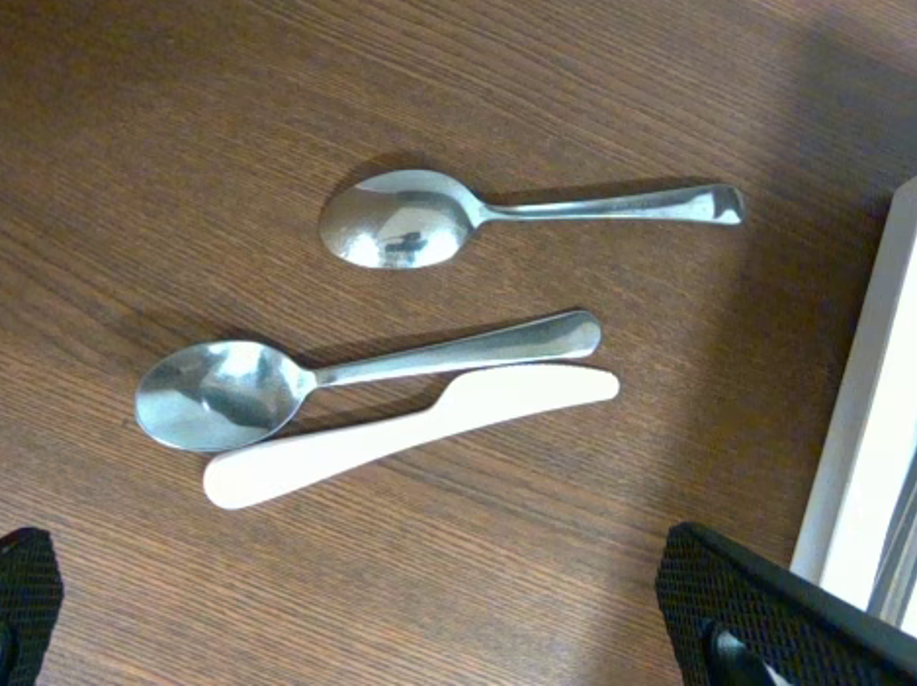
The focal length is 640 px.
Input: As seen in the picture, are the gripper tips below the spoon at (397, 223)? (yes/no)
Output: yes
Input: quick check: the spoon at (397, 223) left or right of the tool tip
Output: right
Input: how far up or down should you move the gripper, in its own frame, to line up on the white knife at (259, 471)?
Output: down 3.3 in
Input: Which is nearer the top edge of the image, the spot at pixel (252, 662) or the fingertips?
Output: the fingertips
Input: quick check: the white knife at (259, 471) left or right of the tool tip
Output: left
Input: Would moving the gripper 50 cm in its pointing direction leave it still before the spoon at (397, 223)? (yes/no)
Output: no
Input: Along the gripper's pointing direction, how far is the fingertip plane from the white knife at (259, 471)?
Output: 5.0 in
